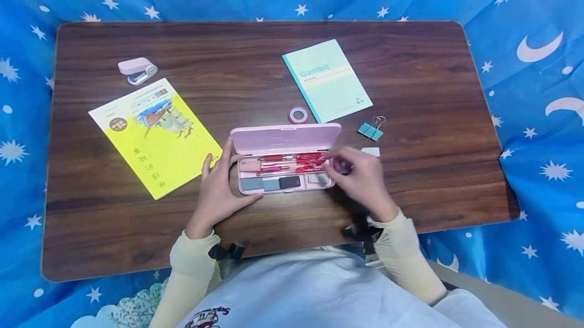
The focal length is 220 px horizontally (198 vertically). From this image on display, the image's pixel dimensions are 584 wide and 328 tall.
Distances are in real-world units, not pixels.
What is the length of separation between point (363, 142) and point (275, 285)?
371mm

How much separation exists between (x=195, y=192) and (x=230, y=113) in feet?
0.68

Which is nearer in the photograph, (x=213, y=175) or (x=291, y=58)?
(x=213, y=175)

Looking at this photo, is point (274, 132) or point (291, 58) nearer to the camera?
point (274, 132)

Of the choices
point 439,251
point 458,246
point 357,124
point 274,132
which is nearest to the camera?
point 274,132

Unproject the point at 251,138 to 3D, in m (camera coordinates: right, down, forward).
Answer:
(-0.075, -0.056, 0.443)

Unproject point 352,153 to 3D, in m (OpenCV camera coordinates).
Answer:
(0.109, -0.018, 0.376)

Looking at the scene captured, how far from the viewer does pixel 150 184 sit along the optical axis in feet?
1.43

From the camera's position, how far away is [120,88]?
1.543ft

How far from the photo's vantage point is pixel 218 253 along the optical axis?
0.39 m

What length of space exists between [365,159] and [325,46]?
1.183 ft

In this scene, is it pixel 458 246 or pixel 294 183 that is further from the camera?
pixel 458 246

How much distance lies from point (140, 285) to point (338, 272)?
1.492 ft

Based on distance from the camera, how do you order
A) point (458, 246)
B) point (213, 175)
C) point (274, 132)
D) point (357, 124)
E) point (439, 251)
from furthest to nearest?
1. point (439, 251)
2. point (458, 246)
3. point (357, 124)
4. point (274, 132)
5. point (213, 175)

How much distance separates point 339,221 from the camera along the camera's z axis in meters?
0.47

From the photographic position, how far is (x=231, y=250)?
41.0 cm

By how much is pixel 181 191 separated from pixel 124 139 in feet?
0.55

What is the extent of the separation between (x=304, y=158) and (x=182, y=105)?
0.29m

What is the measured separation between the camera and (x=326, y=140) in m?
0.47

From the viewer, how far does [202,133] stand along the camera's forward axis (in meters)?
0.47

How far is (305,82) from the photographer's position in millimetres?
512

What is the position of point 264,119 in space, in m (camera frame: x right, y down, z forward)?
(-0.056, -0.110, 0.494)

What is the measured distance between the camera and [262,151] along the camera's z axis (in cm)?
46.3
